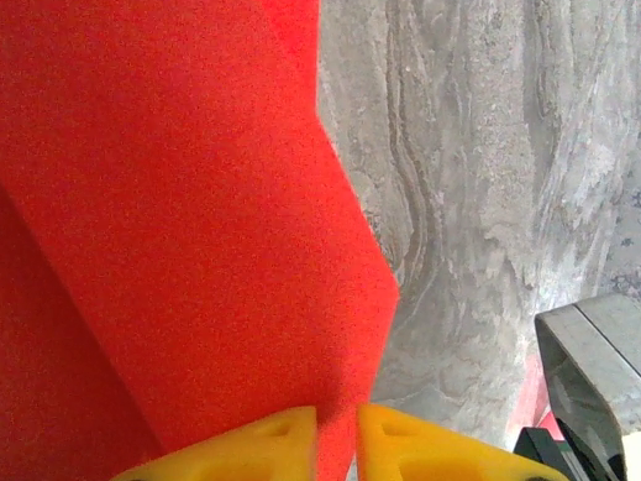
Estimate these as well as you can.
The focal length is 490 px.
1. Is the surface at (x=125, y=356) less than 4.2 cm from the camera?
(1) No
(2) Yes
1
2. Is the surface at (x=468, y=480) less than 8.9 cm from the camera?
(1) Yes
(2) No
1
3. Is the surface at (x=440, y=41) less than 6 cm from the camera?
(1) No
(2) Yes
1
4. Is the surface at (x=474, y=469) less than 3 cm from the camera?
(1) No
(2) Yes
1
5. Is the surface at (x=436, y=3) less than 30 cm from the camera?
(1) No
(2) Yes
2
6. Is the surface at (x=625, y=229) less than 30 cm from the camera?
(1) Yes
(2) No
2
